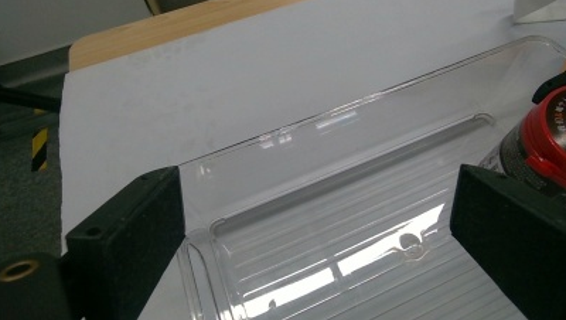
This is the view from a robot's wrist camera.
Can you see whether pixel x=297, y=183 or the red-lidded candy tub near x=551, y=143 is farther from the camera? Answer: Pixel x=297, y=183.
